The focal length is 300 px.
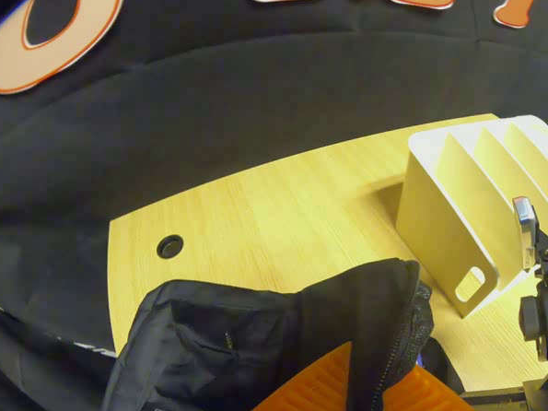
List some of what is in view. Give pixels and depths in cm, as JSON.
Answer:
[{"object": "cream slotted bookshelf", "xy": [495, 200], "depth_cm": 31.1}]

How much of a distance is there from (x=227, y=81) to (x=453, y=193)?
1.387 ft

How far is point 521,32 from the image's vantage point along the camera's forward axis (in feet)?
1.398

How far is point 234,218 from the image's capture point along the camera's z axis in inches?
21.71

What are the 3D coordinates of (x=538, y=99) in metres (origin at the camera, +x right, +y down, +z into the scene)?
(0.885, -0.479, 0.671)

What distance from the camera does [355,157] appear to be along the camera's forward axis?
636 mm

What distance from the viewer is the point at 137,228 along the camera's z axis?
578 millimetres

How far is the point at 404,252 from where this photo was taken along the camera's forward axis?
0.440 metres

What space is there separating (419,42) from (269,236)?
0.514 metres

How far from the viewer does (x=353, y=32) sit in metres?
0.426

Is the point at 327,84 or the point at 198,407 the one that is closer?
the point at 198,407

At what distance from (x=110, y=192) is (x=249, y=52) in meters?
0.393

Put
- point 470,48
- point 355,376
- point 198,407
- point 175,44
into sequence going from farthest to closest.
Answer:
point 470,48 → point 175,44 → point 198,407 → point 355,376

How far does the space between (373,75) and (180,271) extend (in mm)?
542

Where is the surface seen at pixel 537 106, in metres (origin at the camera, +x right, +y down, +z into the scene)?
(0.913, -0.465, 0.702)

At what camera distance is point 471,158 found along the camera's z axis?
339 mm

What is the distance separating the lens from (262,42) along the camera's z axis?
40.5cm

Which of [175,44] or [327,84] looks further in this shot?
[327,84]
